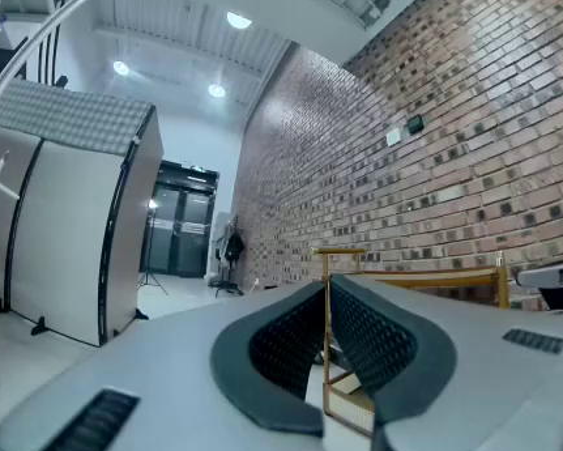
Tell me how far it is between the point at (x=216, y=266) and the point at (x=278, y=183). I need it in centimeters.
A straight line from the point at (x=216, y=266) to the point at (x=278, y=183) would be 300.1 centimeters long.

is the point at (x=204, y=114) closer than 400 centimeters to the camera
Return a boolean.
false

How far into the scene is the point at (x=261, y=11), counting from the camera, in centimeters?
The camera is separated from the point at (x=261, y=11) by 101.7 centimeters.

